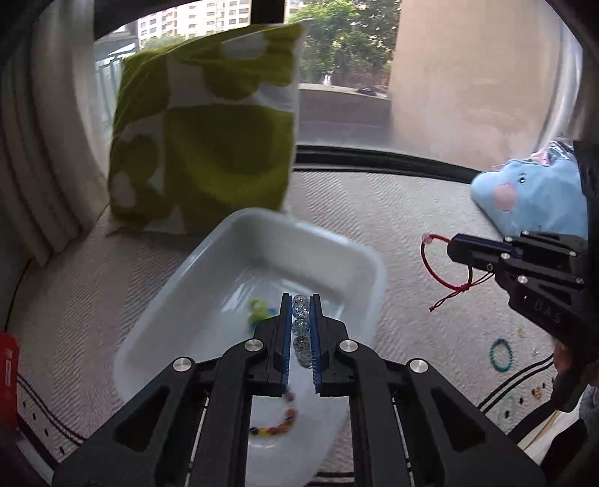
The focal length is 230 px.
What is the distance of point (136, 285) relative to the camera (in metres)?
0.28

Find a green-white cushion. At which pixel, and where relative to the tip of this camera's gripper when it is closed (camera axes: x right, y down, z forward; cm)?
(210,131), offset (-12.3, -19.1, 14.7)

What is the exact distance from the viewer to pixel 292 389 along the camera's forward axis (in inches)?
8.50

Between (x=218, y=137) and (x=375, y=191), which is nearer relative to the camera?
(x=218, y=137)

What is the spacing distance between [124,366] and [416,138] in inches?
29.67

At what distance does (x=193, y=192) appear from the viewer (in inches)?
11.07

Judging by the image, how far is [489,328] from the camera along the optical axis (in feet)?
0.86

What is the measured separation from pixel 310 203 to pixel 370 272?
8.35 inches

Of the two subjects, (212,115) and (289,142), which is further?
(289,142)

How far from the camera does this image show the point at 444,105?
473 mm

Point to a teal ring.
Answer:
(501, 355)

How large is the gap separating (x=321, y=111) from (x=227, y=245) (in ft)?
1.28

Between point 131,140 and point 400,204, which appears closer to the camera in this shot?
point 131,140

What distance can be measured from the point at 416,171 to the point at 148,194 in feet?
2.06

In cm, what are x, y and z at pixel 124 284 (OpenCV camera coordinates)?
(-27.3, 6.3, 28.2)

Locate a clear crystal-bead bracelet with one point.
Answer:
[300, 325]

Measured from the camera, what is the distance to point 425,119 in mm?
500

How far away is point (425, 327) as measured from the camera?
0.27 meters

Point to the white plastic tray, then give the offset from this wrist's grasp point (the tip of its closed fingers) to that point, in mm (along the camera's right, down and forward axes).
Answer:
[210, 262], offset (-105, -12, 130)

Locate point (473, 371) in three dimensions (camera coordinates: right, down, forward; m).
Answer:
(0.250, 0.183, 0.219)

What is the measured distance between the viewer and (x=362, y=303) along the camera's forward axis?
0.791 ft
